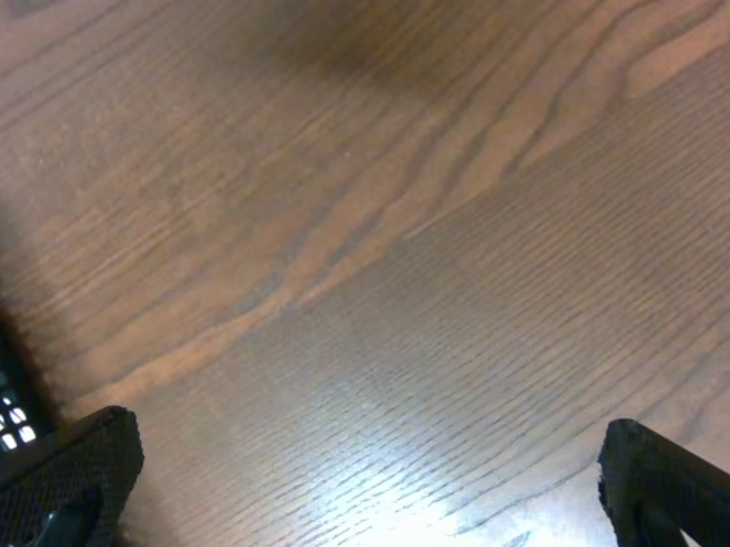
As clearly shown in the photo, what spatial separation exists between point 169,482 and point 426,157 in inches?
9.97

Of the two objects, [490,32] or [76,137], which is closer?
[490,32]

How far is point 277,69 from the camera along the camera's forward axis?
292mm

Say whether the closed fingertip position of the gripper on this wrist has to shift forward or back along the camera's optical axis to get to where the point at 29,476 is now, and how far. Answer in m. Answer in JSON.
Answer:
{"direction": "back", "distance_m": 0.025}

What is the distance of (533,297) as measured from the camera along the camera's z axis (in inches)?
11.03

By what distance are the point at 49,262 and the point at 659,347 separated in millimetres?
369

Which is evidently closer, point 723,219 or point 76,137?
point 723,219

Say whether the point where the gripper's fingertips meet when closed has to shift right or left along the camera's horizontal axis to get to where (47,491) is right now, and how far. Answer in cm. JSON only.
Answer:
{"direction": "left", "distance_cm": 4.6}

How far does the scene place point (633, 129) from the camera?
0.27 metres

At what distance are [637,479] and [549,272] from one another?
0.21 m

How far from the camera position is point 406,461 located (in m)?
0.29

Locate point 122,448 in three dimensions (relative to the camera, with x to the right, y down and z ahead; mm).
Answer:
(-46, 33, 93)

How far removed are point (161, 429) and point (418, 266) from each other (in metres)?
0.19

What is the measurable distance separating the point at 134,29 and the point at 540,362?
315mm

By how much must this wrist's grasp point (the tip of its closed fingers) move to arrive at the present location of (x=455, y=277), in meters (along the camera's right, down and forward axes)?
(0.052, -0.032, 0.189)

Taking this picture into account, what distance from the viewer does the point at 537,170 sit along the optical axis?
0.28 meters

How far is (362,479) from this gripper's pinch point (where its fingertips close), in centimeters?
21.7

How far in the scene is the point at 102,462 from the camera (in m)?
0.09

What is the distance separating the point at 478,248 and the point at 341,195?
0.09m

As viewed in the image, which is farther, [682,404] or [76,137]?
[76,137]

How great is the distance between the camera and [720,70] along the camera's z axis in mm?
266

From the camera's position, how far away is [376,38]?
0.28 metres

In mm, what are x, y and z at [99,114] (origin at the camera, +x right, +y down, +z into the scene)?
(-165, -99, 305)

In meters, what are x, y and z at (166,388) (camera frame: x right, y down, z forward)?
(-0.123, 0.071, 0.305)

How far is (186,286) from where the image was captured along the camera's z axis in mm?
302
